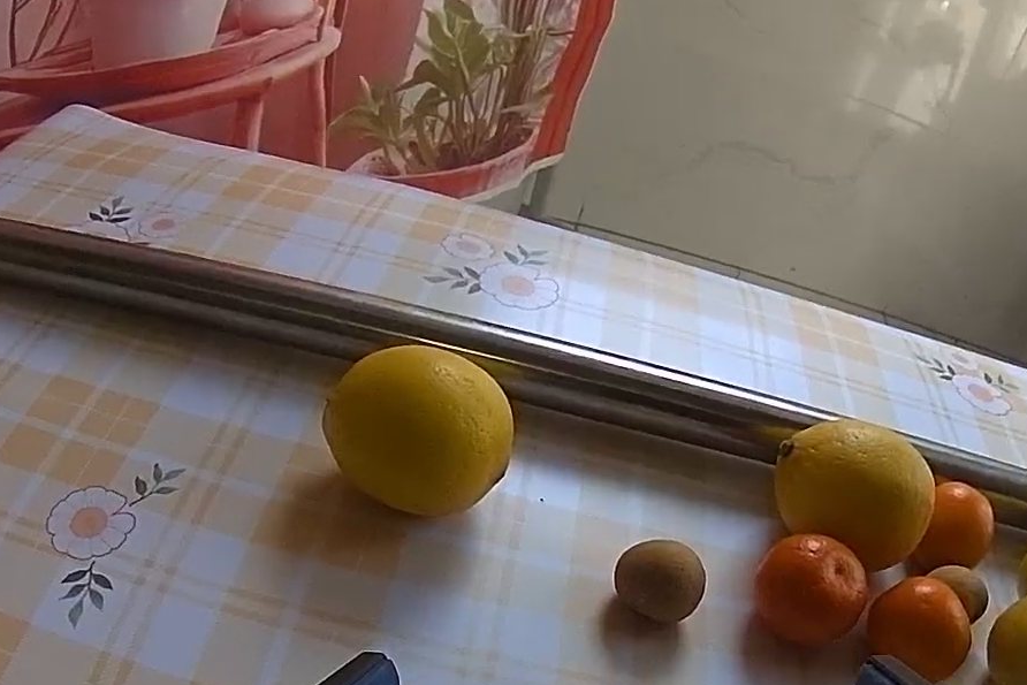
Q: A vertical line sweeps across the photo from left to right. Which does it reach last, the lemon or the small brown fruit at [659, 579]?
A: the small brown fruit
Q: For an observer opposite the camera and looking at it, does the lemon appear to the left of the small brown fruit at [659, 579]?
A: no
Q: Which of the small brown fruit at [659, 579] or the lemon would be the wrong answer to 'which is bigger in real life?'
A: the small brown fruit
